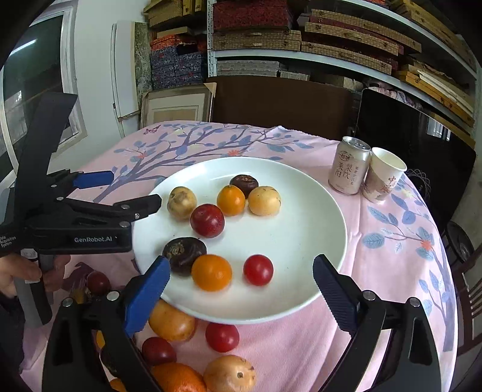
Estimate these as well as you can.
To shift a zoomed-in viewing window from the dark chestnut-like fruit @ (183, 251) over to the pale yellow fruit @ (264, 200), would the window move right or left?
1. left
2. right
2
Would the pale yellow fruit @ (264, 200) need a longer hook than the small red tomato @ (258, 270) to pull it in to the camera?
1. yes
2. no
1
Sweeping across the image from its right edge, which of the small red tomato @ (258, 270) or the dark chestnut-like fruit @ (183, 251) would the gripper draw level with first?
1. the small red tomato
2. the dark chestnut-like fruit
1
To push the speckled yellow fruit @ (182, 202) closer to the small red tomato @ (258, 270), which way in the camera image should the gripper shove it, right or left?
1. right
2. left
1
